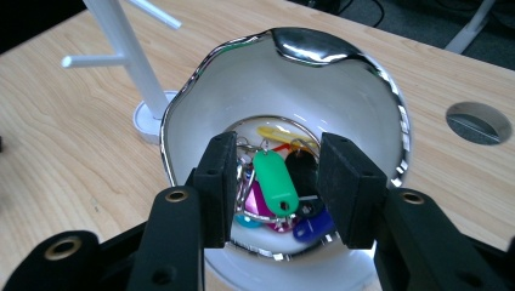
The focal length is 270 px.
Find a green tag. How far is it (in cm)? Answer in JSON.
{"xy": [276, 182], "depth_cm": 16.8}
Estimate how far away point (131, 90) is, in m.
0.307
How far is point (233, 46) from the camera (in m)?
0.156
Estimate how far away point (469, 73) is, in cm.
26.4
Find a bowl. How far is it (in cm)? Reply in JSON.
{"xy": [218, 96], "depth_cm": 18.2}
